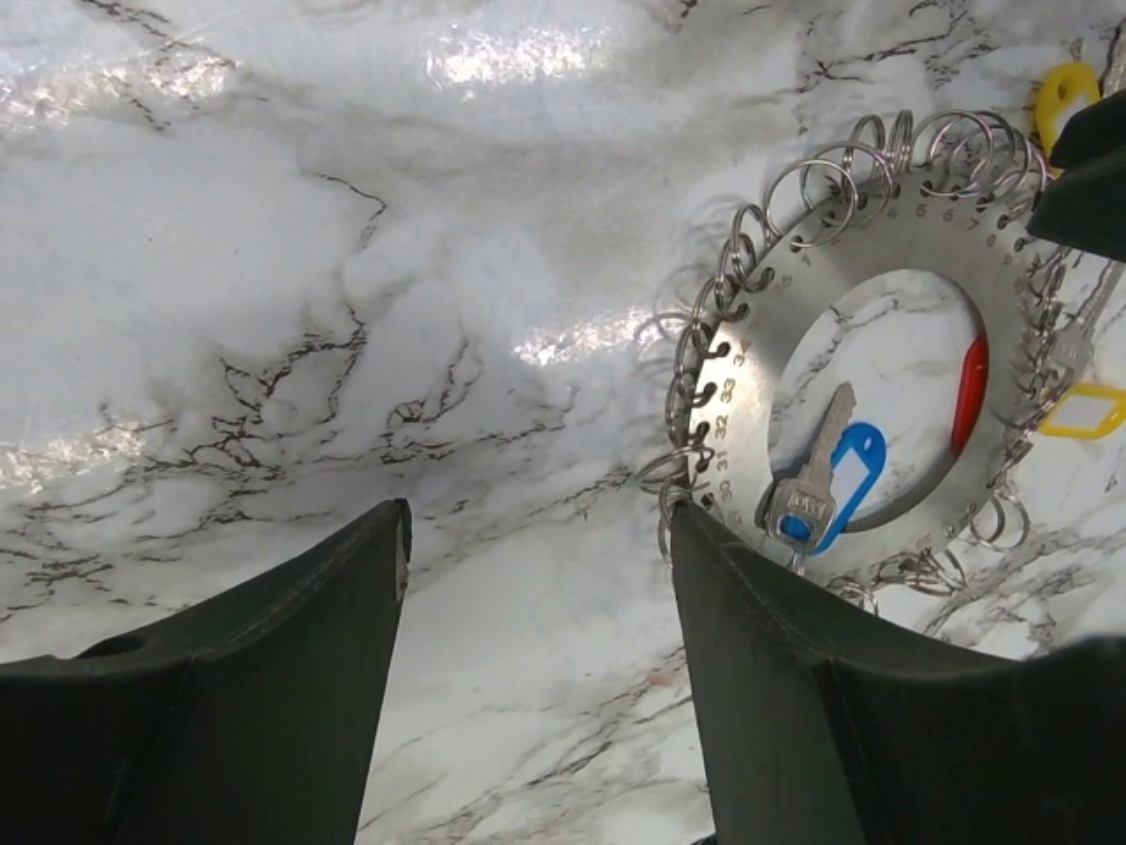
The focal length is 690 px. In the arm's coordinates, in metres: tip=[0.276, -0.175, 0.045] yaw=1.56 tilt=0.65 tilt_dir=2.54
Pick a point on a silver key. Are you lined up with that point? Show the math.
Silver key: pixel (803, 506)
Going straight down, the gripper lands at: (493, 463)
Error right in the image ≈ 0.095 m
Error up in the image ≈ -0.026 m
Image right, in the arm's axes = (cos(yaw), sin(yaw)) = (cos(1.56), sin(1.56)) = (0.011, 1.000)
Image up, in the arm's axes = (-sin(yaw), cos(yaw)) = (-1.000, 0.011)
Move = error right × image right + error up × image up = 0.095 × (0.011, 1.000) + (-0.026) × (-1.000, 0.011) = (0.027, 0.095) m
Goal = tip + move = (0.276, -0.175) + (0.027, 0.095) = (0.303, -0.080) m
Distance to move = √(0.027² + 0.095²) = 0.099 m
Lined up (within 0.02 m)? 0.099 ≥ 0.02, so no
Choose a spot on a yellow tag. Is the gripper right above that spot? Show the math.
Yellow tag: pixel (1088, 412)
Going straight down, the gripper lands at: (493, 463)
Error right in the image ≈ 0.239 m
Error up in the image ≈ -0.016 m (measured parallel to the ground, though from here the point appears above the landing spot)
Image right, in the arm's axes = (cos(yaw), sin(yaw)) = (cos(1.56), sin(1.56)) = (0.011, 1.000)
Image up, in the arm's axes = (-sin(yaw), cos(yaw)) = (-1.000, 0.011)
Move = error right × image right + error up × image up = 0.239 × (0.011, 1.000) + (-0.016) × (-1.000, 0.011) = (0.019, 0.239) m
Goal = tip + move = (0.276, -0.175) + (0.019, 0.239) = (0.295, 0.064) m
Distance to move = √(0.019² + 0.239²) = 0.240 m
Lined up (within 0.02 m)? 0.240 ≥ 0.02, so no
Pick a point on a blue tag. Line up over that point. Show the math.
Blue tag: pixel (862, 440)
Going straight down, the gripper lands at: (493, 463)
Error right in the image ≈ 0.123 m
Error up in the image ≈ -0.011 m (measured parallel to the ground, though from here the point appears above the landing spot)
Image right, in the arm's axes = (cos(yaw), sin(yaw)) = (cos(1.56), sin(1.56)) = (0.011, 1.000)
Image up, in the arm's axes = (-sin(yaw), cos(yaw)) = (-1.000, 0.011)
Move = error right × image right + error up × image up = 0.123 × (0.011, 1.000) + (-0.011) × (-1.000, 0.011) = (0.012, 0.123) m
Goal = tip + move = (0.276, -0.175) + (0.012, 0.123) = (0.288, -0.052) m
Distance to move = √(0.012² + 0.123²) = 0.124 m
Already lined up (within 0.02 m)? 0.124 ≥ 0.02, so no
